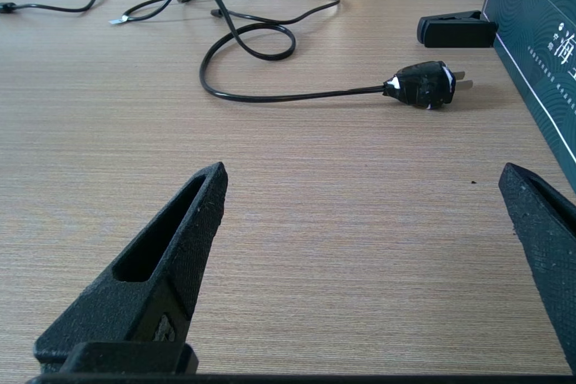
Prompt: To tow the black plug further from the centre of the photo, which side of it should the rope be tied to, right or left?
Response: right

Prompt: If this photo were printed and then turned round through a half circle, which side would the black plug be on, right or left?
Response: left

